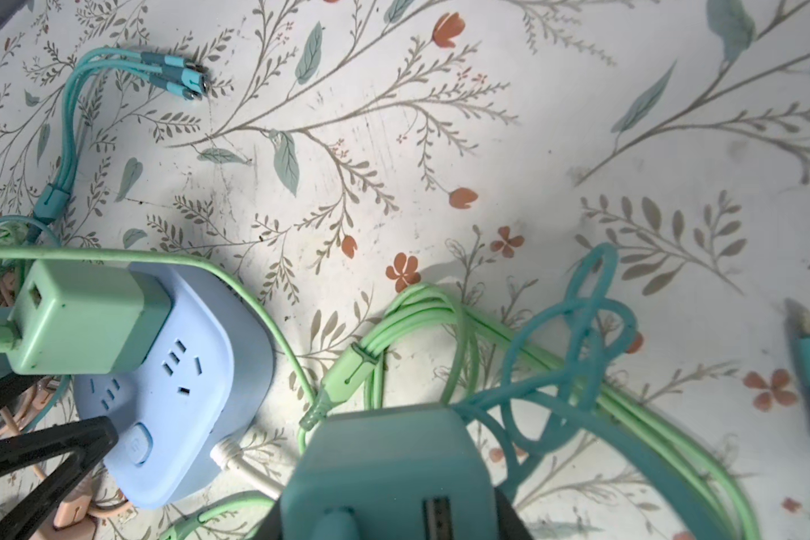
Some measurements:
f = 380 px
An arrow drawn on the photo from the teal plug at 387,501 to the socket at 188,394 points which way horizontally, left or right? left
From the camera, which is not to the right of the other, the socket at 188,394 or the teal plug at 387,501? the socket
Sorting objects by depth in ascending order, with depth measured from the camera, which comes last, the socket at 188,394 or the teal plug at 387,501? the socket
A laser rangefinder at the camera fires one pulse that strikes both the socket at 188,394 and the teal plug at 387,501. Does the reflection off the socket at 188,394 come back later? yes
